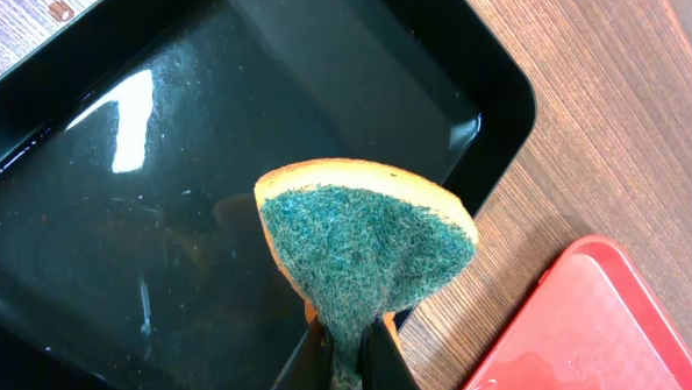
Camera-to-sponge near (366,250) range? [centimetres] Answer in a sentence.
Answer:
Its depth is about 8.0 cm.
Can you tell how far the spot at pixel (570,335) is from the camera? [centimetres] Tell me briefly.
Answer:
About 27.6 cm.
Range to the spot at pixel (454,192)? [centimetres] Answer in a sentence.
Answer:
That's 22.5 cm.
